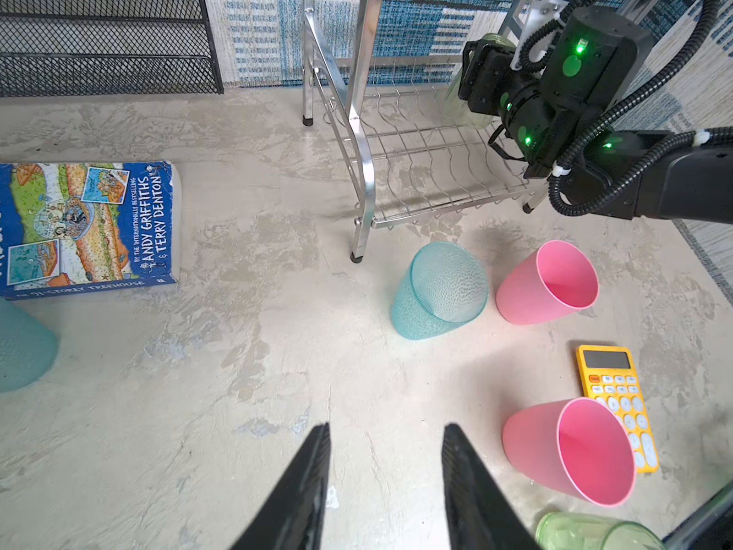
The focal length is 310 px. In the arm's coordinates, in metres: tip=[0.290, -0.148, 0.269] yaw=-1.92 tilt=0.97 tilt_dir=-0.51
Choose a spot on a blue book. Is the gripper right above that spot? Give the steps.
Blue book: at (72, 223)
Spot straight below the gripper: (326, 443)
Gap right in the image ≈ -0.275 m
Gap up in the image ≈ 0.187 m
Image right, in the arm's axes = (cos(yaw), sin(yaw)) = (cos(-1.92), sin(-1.92)) = (-0.342, -0.940)
Image up, in the arm's axes = (-sin(yaw), cos(yaw)) = (0.940, -0.342)
Move = gap right · image right + gap up · image up = -0.275 · (-0.342, -0.940) + 0.187 · (0.940, -0.342) = (0.270, 0.195) m
New position = tip + move = (0.290, -0.148) + (0.270, 0.195) = (0.560, 0.047) m
Length of the move = √(0.270² + 0.195²) = 0.333 m
Lined up (within 0.02 m)? 0.333 ≥ 0.02, so no
